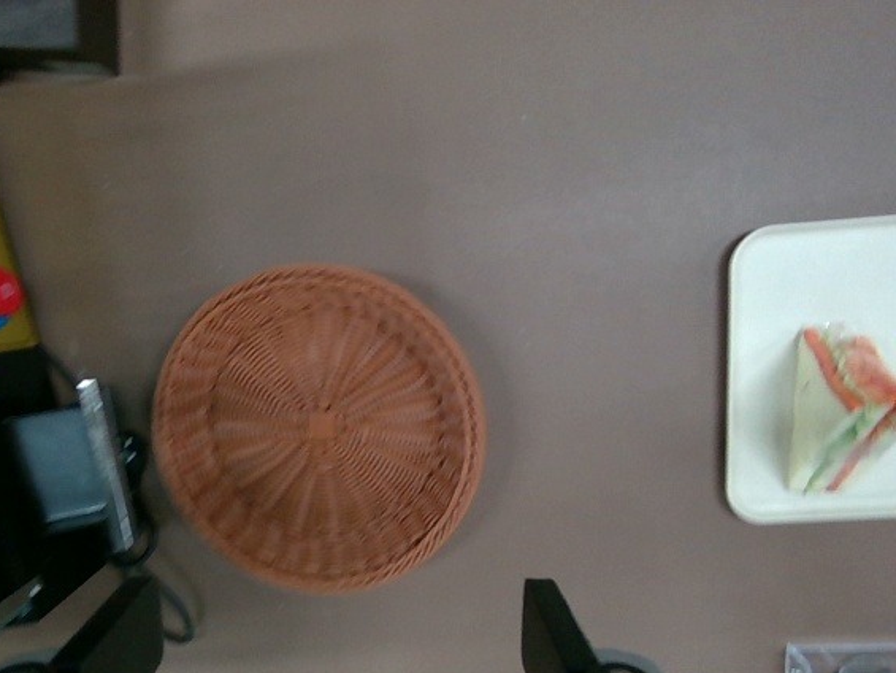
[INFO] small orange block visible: false
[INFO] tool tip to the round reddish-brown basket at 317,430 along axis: 409 mm
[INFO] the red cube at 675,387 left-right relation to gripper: not visible
